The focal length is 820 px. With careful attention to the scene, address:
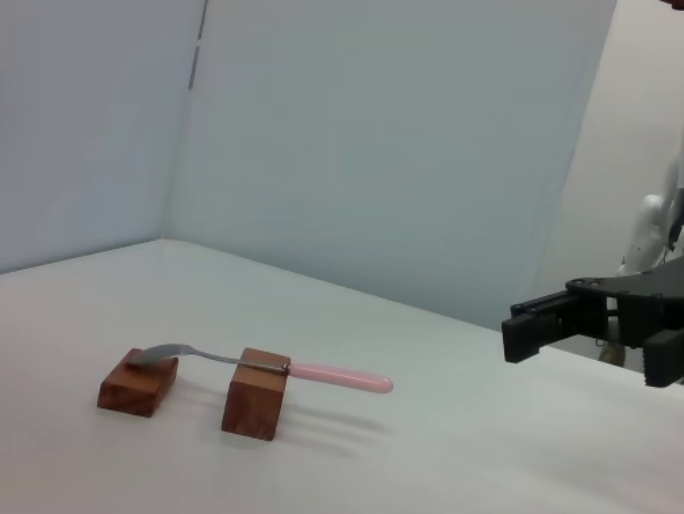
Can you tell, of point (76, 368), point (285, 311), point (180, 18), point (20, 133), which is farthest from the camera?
point (180, 18)

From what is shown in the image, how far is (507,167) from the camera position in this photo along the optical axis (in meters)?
0.804

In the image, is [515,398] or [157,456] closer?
[157,456]

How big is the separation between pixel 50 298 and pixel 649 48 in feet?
6.946

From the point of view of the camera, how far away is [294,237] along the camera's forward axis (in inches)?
33.85

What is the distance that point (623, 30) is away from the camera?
2.336 metres

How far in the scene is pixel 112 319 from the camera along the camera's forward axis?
0.586 meters

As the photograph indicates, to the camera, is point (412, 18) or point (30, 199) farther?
point (412, 18)

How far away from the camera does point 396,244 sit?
32.97 inches

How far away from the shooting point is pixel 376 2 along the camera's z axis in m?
0.804

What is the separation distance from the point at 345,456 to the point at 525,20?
1.631 feet

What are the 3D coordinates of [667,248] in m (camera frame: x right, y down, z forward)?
(0.842, -0.023, 2.162)

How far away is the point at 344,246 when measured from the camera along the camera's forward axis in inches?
33.45

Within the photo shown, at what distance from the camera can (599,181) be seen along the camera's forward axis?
2391 mm

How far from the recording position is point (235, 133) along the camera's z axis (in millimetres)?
855

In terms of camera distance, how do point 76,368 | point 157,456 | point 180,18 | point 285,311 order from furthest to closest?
point 180,18 → point 285,311 → point 76,368 → point 157,456

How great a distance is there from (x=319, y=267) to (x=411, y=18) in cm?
26.4

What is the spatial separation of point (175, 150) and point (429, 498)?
0.540 m

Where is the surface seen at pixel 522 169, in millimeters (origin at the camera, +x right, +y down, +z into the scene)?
(175, -85, 802)

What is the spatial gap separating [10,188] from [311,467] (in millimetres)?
338

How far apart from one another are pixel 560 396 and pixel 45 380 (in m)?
0.380

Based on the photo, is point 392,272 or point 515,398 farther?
point 392,272

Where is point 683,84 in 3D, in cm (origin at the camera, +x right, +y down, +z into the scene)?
(94.4, -47.8, 231.5)
